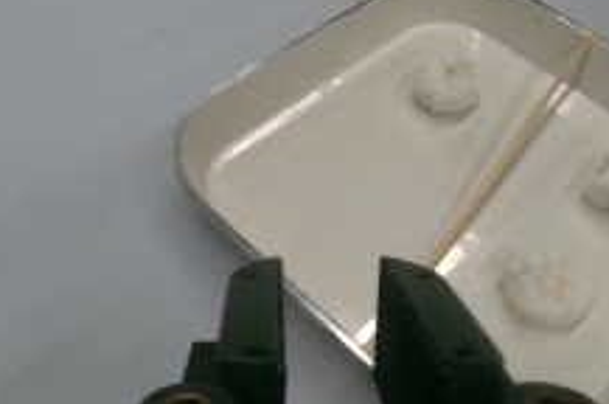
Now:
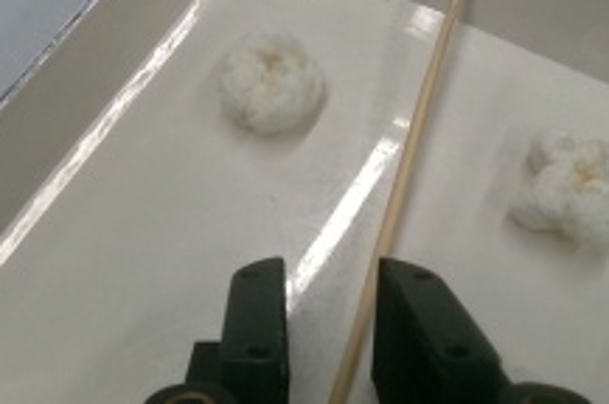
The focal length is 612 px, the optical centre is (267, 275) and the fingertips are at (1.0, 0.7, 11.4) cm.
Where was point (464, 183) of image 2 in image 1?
[555, 171]
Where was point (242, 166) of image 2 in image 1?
[416, 129]
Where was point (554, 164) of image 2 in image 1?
out of view
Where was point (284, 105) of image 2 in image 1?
[455, 95]
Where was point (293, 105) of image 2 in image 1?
[461, 97]
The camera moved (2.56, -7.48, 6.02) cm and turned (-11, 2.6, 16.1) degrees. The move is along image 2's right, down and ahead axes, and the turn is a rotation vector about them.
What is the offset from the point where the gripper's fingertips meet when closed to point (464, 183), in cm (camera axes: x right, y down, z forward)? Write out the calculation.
Match in image 1: (555, 171)
Lens distortion: small
Without the rotation = (555, 171) rotated by (11, -2.6, -16.1) degrees = (481, -28)
Disparity in y = -28 - 183 = -211 px
Pixels from centre = -28 - 275 = -303 px
Depth = (focal length * move down - pixels from centre * move ahead) / disparity = (612 * (-7.48) - (-303) * 6.02) / (-211) = (-4577.76 - (-1824.06)) / (-211) = -2753.7 / (-211) = 13.1 cm
Right of the camera = (x - centre x) * depth / focal length = (464 - 267) * 13.1 / 612 = 4.2 cm
Down from the camera = (y - centre y) * depth / focal length = (183 - 275) * 13.1 / 612 = -2.0 cm
From the fingertips = (right, down, depth) - fingertips = (4.2, -2.0, 13.1) - (1.0, 0.7, 11.4) = (3.2, -2.7, 1.7) cm
Would the fingertips close on that exact spot? no
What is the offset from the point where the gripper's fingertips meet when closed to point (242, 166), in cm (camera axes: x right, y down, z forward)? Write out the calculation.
Match in image 1: (416, 129)
Lens distortion: small
Without the rotation = (416, 129) rotated by (11, -2.6, -16.1) degrees = (331, -35)
Disparity in y = -35 - 166 = -201 px
Pixels from centre = -35 - 275 = -310 px
Depth = (focal length * move down - pixels from centre * move ahead) / disparity = (612 * (-7.48) - (-310) * 6.02) / (-201) = (-4577.76 - (-1866.2)) / (-201) = -2711.56 / (-201) = 13.5 cm
Right of the camera = (x - centre x) * depth / focal length = (242 - 267) * 13.5 / 612 = -0.6 cm
Down from the camera = (y - centre y) * depth / focal length = (166 - 275) * 13.5 / 612 = -2.4 cm
From the fingertips = (right, down, depth) - fingertips = (-0.6, -2.4, 13.5) - (1.0, 0.7, 11.4) = (-1.6, -3.1, 2.1) cm
Would the fingertips close on that exact spot? no
